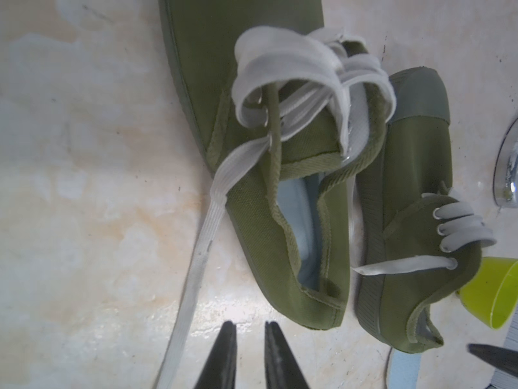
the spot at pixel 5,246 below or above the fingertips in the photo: Above.
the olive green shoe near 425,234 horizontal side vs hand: Right.
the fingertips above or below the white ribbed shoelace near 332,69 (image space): Below.
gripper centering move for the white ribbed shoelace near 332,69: Right 3.6 centimetres; up 9.3 centimetres.
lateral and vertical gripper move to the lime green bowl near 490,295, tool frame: Right 36.5 centimetres; down 16.7 centimetres.
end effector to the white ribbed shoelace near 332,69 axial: 3.6 centimetres.
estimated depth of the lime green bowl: 31.8 centimetres.
